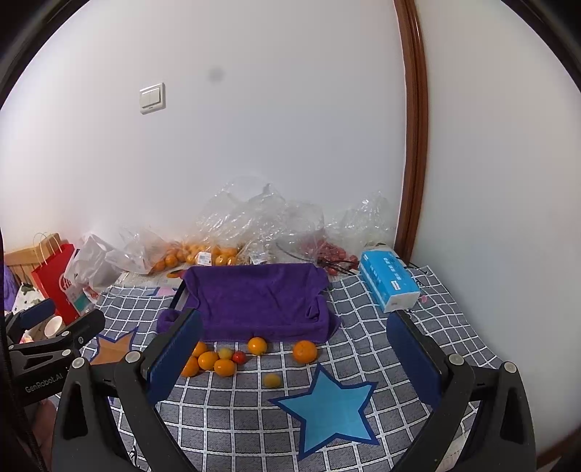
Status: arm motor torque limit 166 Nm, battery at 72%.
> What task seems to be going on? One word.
Sorting
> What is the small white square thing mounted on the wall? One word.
Switch
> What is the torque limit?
The torque limit is 166 Nm.
> The point seen at <239, 357> is how far from the camera? No need to be exact. Write numbers in words.
Thirty-five centimetres
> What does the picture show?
Two black gripper jaws reach over a table with a checked cloth, a purple tray-like item, small round orange fruits, a light blue star shape and clear plastic bags.
